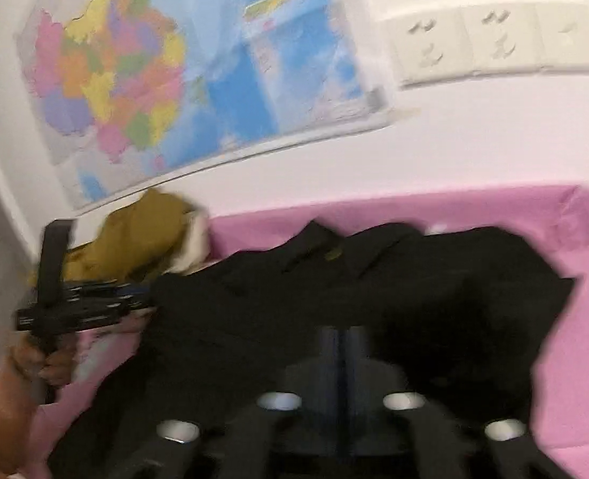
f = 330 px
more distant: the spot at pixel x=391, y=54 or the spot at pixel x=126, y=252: the spot at pixel x=126, y=252
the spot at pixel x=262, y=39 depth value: 38.2 centimetres
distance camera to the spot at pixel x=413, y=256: 31.7 centimetres
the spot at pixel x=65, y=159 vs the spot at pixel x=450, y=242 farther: the spot at pixel x=65, y=159
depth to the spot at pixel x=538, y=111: 28.4 centimetres
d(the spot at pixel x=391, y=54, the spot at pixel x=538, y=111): 18.6 centimetres
